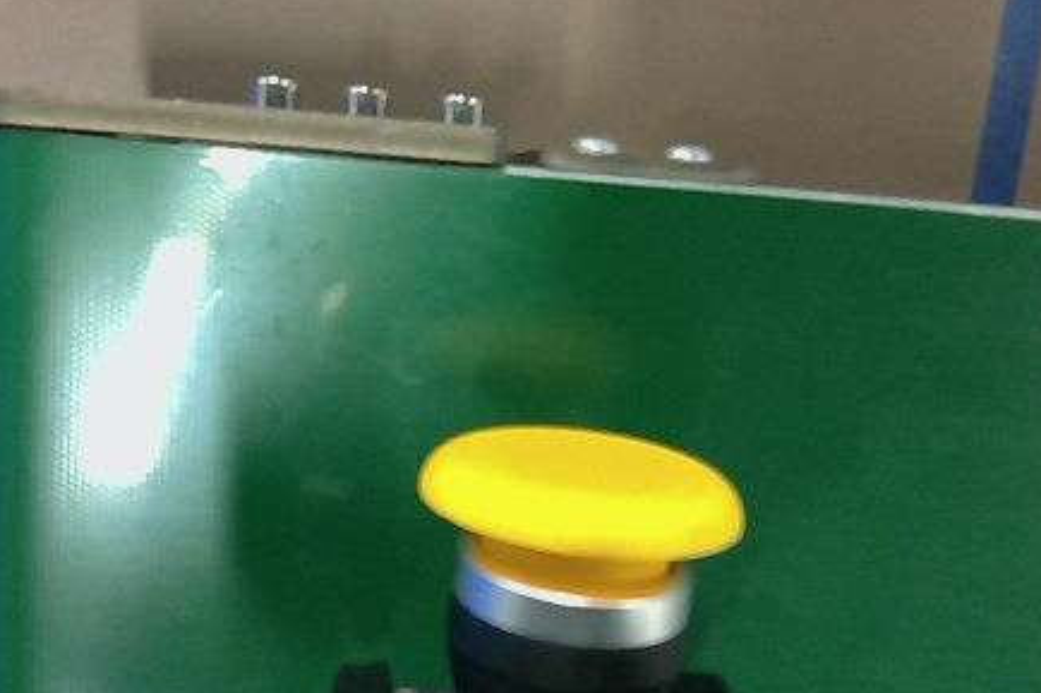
Operator: How far is the yellow cap from me, looking through this camera?
A: 0.222 metres
B: 0.133 metres
Robot: B
Operator: Report the longest visible dimension of the yellow cap.
A: 0.040 metres
B: 0.022 metres
C: 0.076 metres
Robot: A
